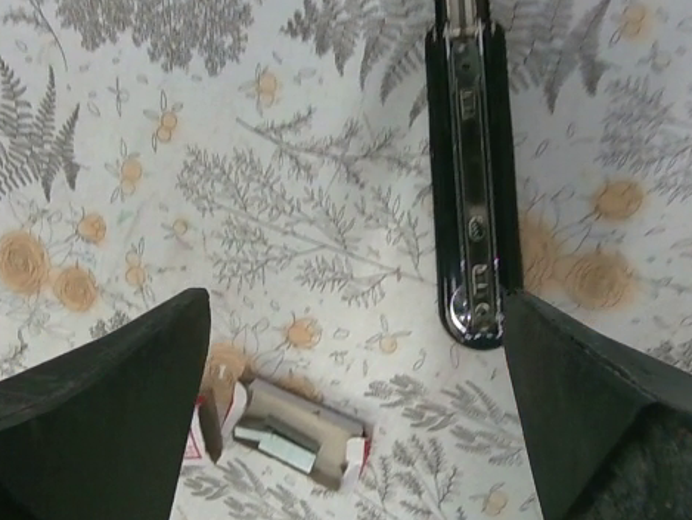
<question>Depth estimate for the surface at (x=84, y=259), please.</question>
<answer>About 34.5 cm.</answer>
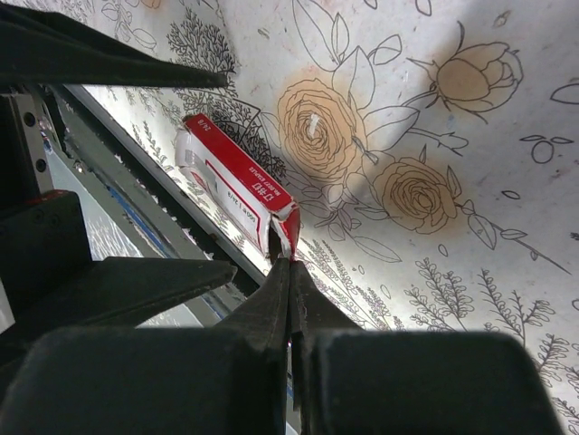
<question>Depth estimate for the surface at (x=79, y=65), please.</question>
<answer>About 11.0 cm.</answer>
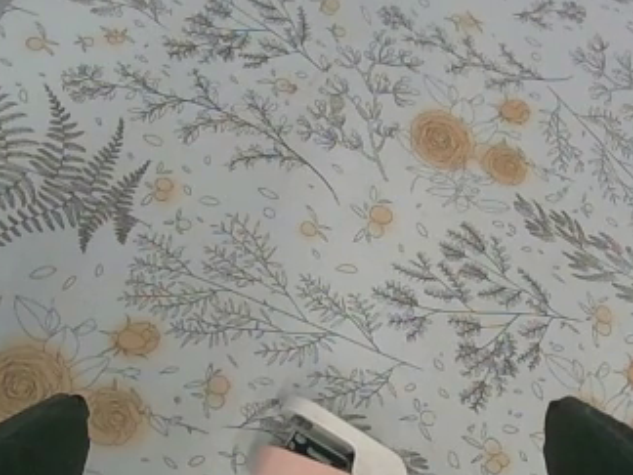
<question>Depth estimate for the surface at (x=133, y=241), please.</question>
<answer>About 38.5 cm.</answer>
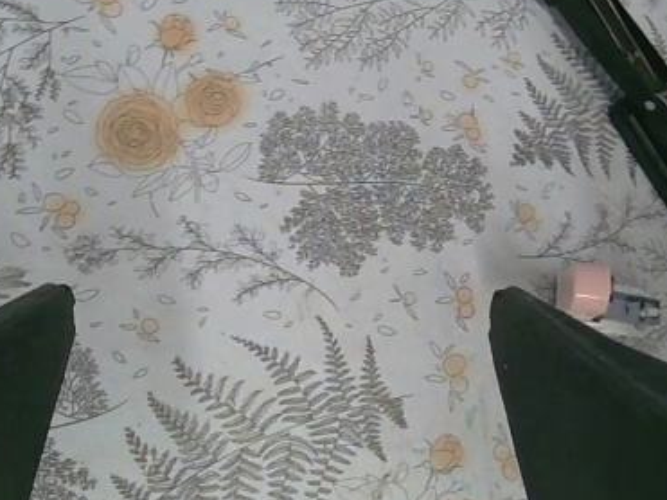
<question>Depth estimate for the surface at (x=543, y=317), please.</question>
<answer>About 12.5 cm.</answer>
